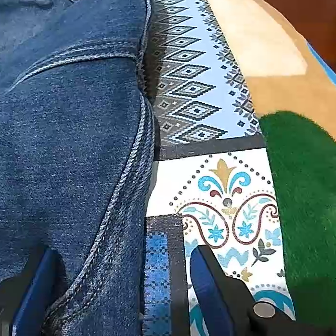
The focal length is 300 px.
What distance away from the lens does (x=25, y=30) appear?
0.196 m

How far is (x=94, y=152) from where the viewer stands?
0.368 feet

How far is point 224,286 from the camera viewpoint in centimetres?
8.6

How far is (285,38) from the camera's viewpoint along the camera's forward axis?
0.206 m

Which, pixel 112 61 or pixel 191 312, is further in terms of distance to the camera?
pixel 112 61

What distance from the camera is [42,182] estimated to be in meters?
0.104

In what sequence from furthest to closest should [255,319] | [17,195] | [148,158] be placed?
[148,158] > [17,195] > [255,319]

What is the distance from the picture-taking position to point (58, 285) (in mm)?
94

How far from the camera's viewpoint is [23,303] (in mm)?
70

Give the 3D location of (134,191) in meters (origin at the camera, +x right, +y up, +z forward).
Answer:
(-0.013, -0.009, 0.115)

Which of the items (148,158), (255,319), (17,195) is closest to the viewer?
(255,319)

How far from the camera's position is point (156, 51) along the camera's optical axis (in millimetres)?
175

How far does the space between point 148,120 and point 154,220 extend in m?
0.043

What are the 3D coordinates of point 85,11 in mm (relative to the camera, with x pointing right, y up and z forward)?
(-44, 91, 151)

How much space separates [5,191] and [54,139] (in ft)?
0.092

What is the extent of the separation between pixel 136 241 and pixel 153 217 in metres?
0.014

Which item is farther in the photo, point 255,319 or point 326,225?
point 326,225

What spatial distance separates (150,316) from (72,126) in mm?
79

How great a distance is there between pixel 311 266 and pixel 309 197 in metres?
0.032

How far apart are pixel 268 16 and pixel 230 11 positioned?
0.040 meters

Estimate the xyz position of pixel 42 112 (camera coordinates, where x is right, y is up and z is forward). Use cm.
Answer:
(-5.0, 2.3, 11.2)

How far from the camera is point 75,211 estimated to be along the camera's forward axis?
10.5cm
